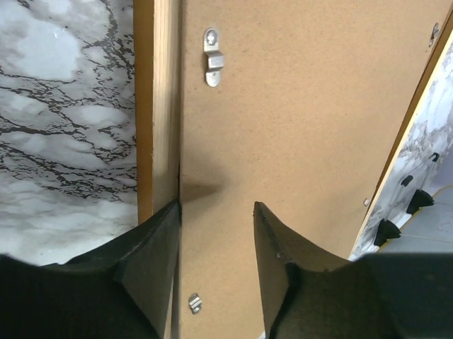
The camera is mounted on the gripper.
Q1. how far do the fingers have to go forward to get to the small metal clip at [211, 40]
Answer in cm. A rough figure will do. Number only.
A1. 4

Q2. Gripper aimed at the small metal clip at [211, 40], within 3.3 cm?
A2. no

